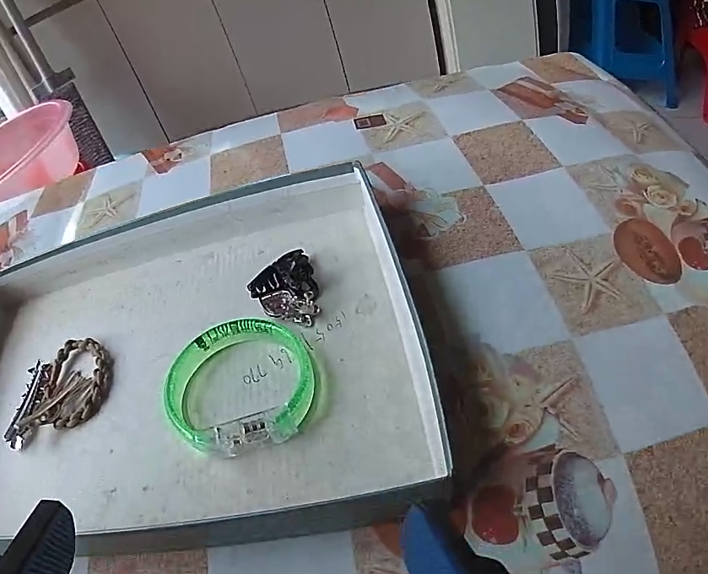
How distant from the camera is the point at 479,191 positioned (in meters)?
0.337

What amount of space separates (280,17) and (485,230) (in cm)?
125.9

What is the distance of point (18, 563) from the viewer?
71mm

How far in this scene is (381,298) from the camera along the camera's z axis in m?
0.282

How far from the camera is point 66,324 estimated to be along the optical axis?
1.019 ft

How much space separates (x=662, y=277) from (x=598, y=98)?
218 mm

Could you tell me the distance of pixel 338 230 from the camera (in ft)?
1.072

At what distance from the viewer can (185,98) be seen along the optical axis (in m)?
1.433

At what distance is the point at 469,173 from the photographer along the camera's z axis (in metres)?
0.352

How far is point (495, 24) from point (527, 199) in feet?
3.934

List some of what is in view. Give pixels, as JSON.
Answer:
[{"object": "blue stool", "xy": [623, 24]}]

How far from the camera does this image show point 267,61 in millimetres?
1402

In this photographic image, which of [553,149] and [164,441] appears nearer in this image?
[164,441]

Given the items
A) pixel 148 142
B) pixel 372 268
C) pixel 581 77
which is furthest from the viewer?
pixel 148 142

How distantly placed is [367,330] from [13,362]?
240 millimetres

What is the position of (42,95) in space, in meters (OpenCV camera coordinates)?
(-0.824, -0.580, 1.199)

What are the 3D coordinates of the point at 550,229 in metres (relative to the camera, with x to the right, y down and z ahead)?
(0.122, -0.038, 0.303)

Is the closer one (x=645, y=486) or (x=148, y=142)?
(x=645, y=486)
